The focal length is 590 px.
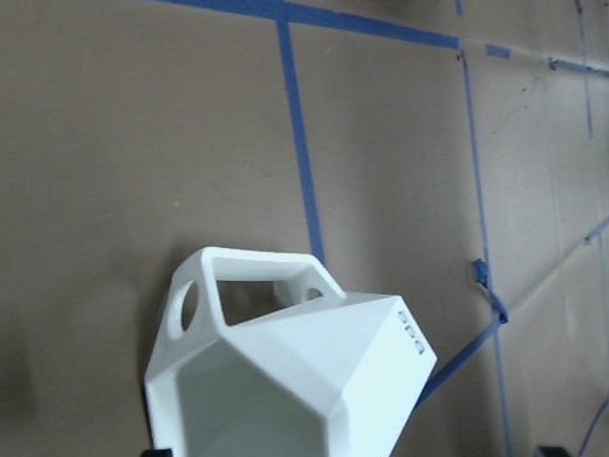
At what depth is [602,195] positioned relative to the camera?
0.930m

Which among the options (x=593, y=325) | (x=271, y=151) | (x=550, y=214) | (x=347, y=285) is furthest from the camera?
(x=593, y=325)

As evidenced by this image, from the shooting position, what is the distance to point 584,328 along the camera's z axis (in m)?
0.781

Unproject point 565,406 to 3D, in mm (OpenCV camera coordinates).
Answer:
(307, 210, 680)

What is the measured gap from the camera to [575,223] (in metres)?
0.770

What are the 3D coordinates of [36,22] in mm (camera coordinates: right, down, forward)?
(-85, -65, 188)

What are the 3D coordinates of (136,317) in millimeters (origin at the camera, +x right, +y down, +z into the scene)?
(-60, 32, 210)

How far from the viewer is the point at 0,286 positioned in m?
0.173

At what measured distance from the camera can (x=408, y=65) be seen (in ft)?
1.301

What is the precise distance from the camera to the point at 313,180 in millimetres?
302

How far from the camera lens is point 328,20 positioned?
322mm

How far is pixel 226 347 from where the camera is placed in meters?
0.183

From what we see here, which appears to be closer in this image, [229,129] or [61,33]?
[61,33]

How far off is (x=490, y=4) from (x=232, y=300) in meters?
0.425

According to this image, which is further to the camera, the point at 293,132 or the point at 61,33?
the point at 293,132

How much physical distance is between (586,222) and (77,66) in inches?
31.27

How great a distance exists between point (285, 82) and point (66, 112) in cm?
12.1

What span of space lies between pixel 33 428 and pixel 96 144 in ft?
0.306

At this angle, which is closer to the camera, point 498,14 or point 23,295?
point 23,295

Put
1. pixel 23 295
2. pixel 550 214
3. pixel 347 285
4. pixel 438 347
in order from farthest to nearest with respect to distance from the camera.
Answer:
pixel 550 214 > pixel 438 347 > pixel 347 285 > pixel 23 295

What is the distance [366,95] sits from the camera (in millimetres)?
350

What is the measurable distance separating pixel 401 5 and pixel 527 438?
418mm

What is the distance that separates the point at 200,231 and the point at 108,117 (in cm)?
5.7
